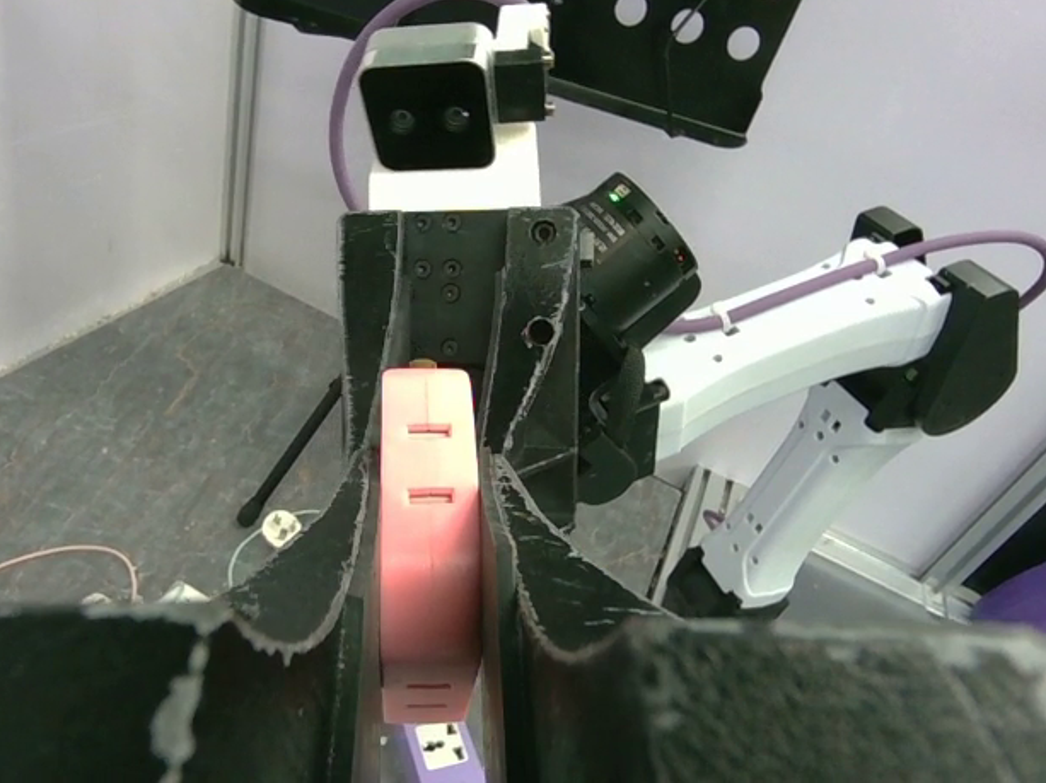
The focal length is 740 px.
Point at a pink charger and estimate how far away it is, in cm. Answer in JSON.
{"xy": [427, 545], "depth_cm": 11.4}
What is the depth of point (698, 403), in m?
0.382
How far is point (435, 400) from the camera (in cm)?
13.3
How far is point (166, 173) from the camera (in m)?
0.923
